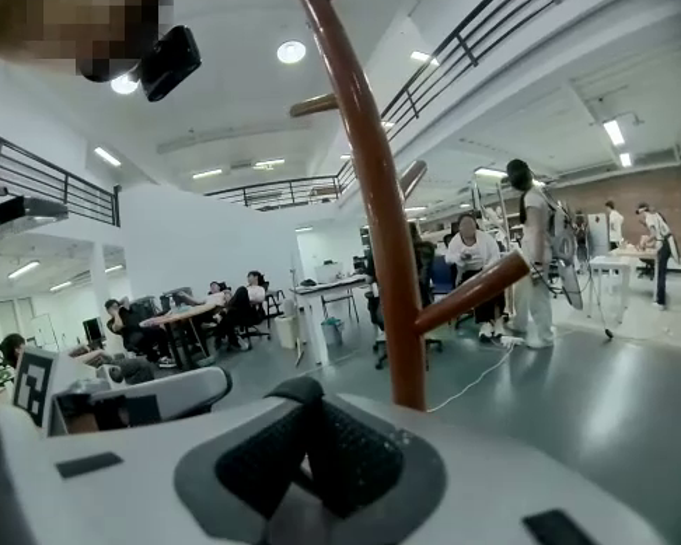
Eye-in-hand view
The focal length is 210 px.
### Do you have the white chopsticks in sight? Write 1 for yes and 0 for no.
0

